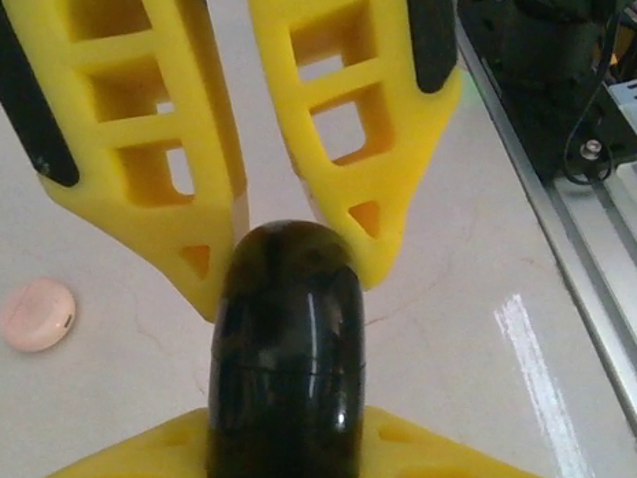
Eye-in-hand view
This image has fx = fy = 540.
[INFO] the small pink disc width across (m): 0.05
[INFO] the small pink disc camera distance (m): 0.34
